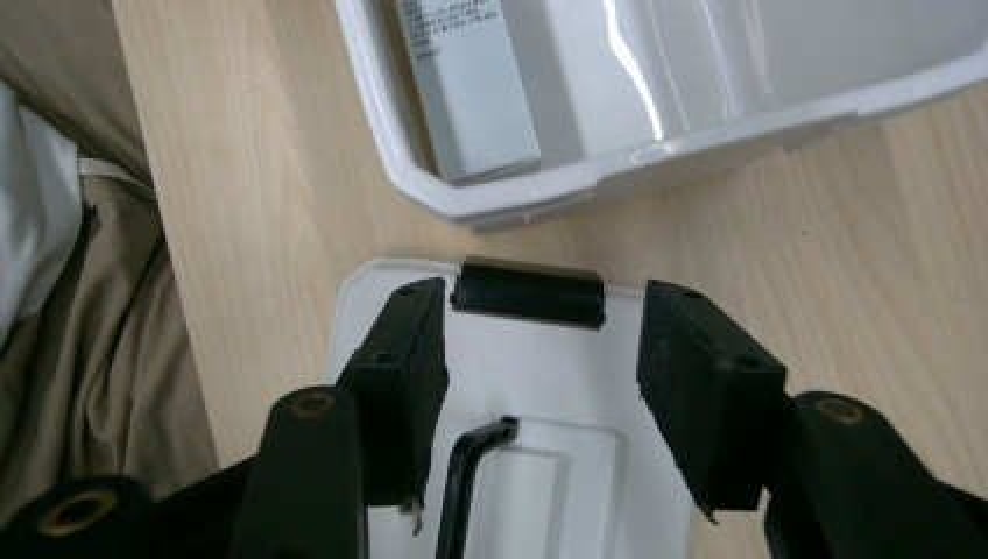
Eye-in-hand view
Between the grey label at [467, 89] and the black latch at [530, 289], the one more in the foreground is the grey label.
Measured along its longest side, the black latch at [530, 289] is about 68 mm.
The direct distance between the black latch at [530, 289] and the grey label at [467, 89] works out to 95 mm.
